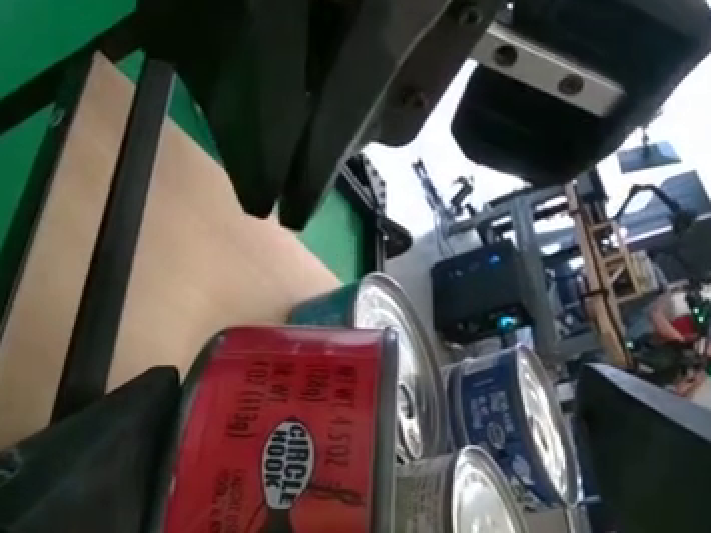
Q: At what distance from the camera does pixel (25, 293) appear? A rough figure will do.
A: Depth: 16 cm.
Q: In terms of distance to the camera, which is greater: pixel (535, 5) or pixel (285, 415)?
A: That would be pixel (535, 5).
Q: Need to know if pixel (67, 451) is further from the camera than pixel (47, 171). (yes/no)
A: No.
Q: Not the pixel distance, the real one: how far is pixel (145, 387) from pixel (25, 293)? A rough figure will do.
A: Around 9 cm, point to point.
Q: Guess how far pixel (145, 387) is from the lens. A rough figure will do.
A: That's 9 cm.
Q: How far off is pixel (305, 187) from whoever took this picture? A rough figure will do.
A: Estimated at 11 cm.
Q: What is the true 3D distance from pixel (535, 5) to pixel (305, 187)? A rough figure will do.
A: About 9 cm.
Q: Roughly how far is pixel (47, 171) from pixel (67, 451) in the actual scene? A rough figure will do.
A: Looks like 14 cm.
